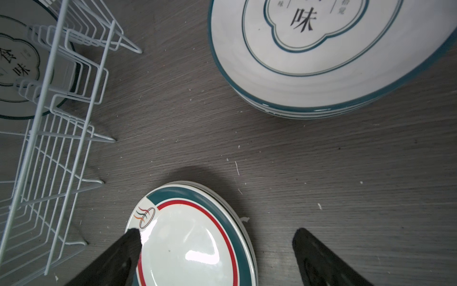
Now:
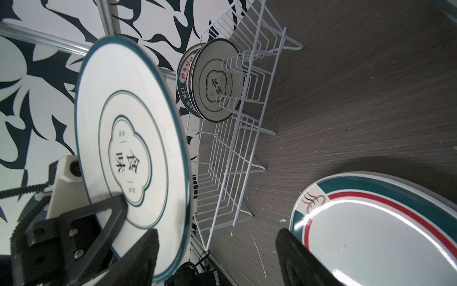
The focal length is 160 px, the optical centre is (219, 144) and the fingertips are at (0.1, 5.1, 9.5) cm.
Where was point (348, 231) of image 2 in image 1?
[173, 236]
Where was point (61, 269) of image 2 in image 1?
out of view
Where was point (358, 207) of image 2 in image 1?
[178, 213]
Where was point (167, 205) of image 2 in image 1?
out of view
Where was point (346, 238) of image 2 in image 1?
[169, 243]
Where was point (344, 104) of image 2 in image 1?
[173, 118]
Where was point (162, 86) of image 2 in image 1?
out of view
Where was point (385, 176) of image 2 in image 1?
[193, 183]
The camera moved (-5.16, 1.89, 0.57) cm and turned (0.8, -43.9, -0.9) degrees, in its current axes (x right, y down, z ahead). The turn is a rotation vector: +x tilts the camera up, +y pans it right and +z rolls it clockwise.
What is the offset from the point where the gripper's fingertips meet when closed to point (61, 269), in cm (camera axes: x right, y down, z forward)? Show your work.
Match in image 1: out of view, so can't triangulate
Depth by eye ≈ 15.8 cm
Right of the camera ≈ -15.7 cm
Down from the camera ≈ 11.5 cm
Offset = (right, down, depth) − fingertips = (-15.7, 11.5, 15.8) − (0.1, 5.1, 9.5) = (-15.8, 6.4, 6.3) cm
Between the fingers? no
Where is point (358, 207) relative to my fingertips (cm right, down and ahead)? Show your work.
Match in image 1: (178, 213)
Lens distortion: small
With the camera's turn undone = (178, 213) rotated by (-0.8, 43.9, 0.9) degrees = (308, 224)
Disparity in x = 308 − 358 = -50 px
Pixels from centre = 308 − 219 = 89 px
Depth = (focal length × move right − pixels from centre × move ahead) ÷ disparity = (160 × (-5.16) − 89 × 0.57) ÷ (-50) = (-825.6 − 50.73) ÷ (-50) = -876.33 ÷ (-50) = 17.5 cm
Right of the camera ≈ 15.2 cm
Down from the camera ≈ 6.4 cm
Offset = (right, down, depth) − fingertips = (15.2, 6.4, 17.5) − (0.1, 5.1, 9.5) = (15.1, 1.3, 8.0) cm
Between the fingers? no
